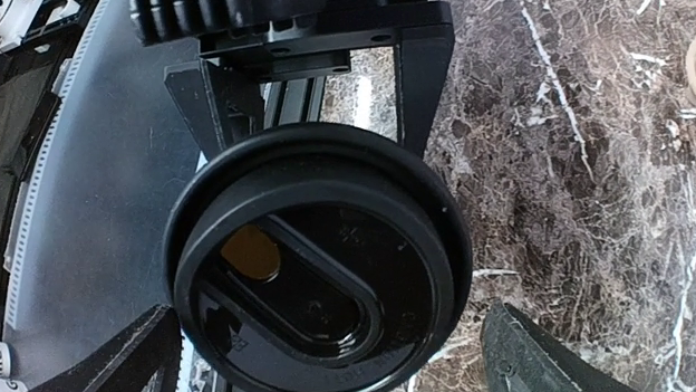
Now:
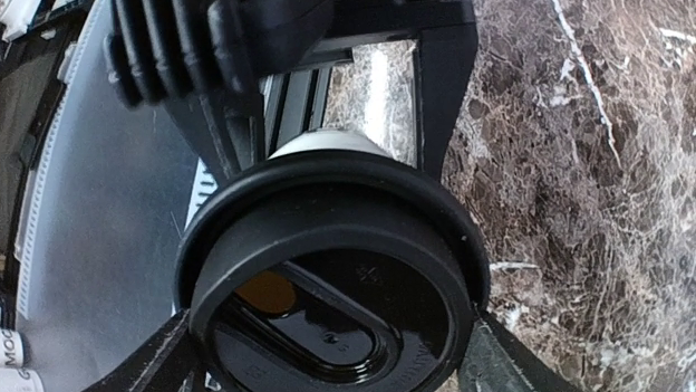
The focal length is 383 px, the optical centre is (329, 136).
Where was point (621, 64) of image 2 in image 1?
[594, 86]
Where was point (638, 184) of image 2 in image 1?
[610, 196]
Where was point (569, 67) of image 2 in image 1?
[545, 90]
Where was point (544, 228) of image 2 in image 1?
[523, 237]
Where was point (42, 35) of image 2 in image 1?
[36, 48]
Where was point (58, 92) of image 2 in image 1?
[53, 105]
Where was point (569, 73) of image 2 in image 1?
[545, 95]
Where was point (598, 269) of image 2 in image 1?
[574, 274]
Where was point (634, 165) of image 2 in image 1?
[605, 178]
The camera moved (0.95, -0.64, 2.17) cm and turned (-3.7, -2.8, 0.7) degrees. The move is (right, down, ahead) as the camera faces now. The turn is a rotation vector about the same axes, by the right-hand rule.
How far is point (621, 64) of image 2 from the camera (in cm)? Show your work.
Match in image 1: (594, 86)
Lens distortion: too large to triangulate
Estimated depth ≈ 24.1 cm
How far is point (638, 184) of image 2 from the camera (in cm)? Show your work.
Match in image 1: (610, 196)
Lens distortion: too large to triangulate
Estimated depth ≈ 21.4 cm
